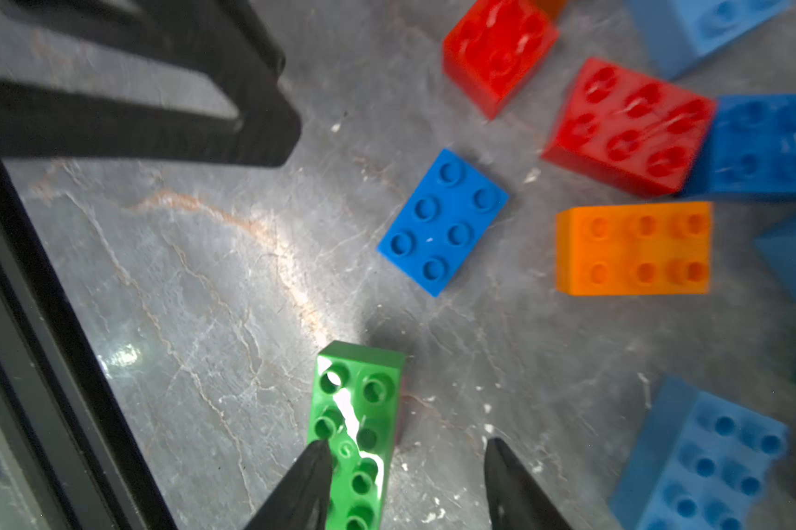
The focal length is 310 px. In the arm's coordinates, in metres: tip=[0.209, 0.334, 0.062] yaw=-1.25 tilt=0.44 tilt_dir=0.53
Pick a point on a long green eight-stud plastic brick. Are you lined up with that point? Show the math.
Long green eight-stud plastic brick: pixel (373, 414)
Going straight down, the gripper lands at: (419, 386)
Error right in the image ~ -0.014 m
Error up in the image ~ 0.003 m
Image right, in the arm's axes = (cos(yaw), sin(yaw)) = (cos(-1.25), sin(-1.25)) = (0.315, -0.949)
Image up, in the arm's axes = (-sin(yaw), cos(yaw)) = (0.949, 0.315)
Move = error right * image right + error up * image up = -0.014 * (0.315, -0.949) + 0.003 * (0.949, 0.315) = (-0.002, 0.014) m
Target = tip + move = (0.209, 0.334) + (-0.002, 0.014) = (0.207, 0.348) m
Length of the move = sqrt((-0.002)**2 + 0.014**2) = 0.014 m
Lined up (within 0.02 m)? 0.014 < 0.02, so yes
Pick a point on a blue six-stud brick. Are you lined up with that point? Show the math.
Blue six-stud brick: pixel (443, 221)
Going straight down, the gripper lands at: (419, 386)
Error right in the image ~ 0.010 m
Error up in the image ~ 0.071 m
Image right, in the arm's axes = (cos(yaw), sin(yaw)) = (cos(-1.25), sin(-1.25)) = (0.315, -0.949)
Image up, in the arm's axes = (-sin(yaw), cos(yaw)) = (0.949, 0.315)
Move = error right * image right + error up * image up = 0.010 * (0.315, -0.949) + 0.071 * (0.949, 0.315) = (0.071, 0.013) m
Target = tip + move = (0.209, 0.334) + (0.071, 0.013) = (0.280, 0.347) m
Length of the move = sqrt(0.071**2 + 0.013**2) = 0.072 m
Lined up (within 0.02 m)? 0.072 >= 0.02, so no
